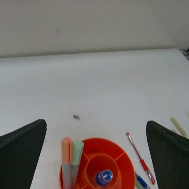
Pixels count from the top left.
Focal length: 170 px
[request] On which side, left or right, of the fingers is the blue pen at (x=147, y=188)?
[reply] I'd say right.
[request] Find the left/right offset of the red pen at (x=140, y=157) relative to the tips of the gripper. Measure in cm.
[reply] About 11.1 centimeters right.
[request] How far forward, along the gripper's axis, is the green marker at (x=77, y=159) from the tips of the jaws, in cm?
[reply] About 3.5 centimeters along the axis.
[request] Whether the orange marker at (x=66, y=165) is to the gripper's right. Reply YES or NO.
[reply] NO
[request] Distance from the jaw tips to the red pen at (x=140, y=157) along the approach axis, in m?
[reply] About 0.092 meters, forward only.
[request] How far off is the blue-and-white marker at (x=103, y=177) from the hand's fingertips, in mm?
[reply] It's 143 millimeters.
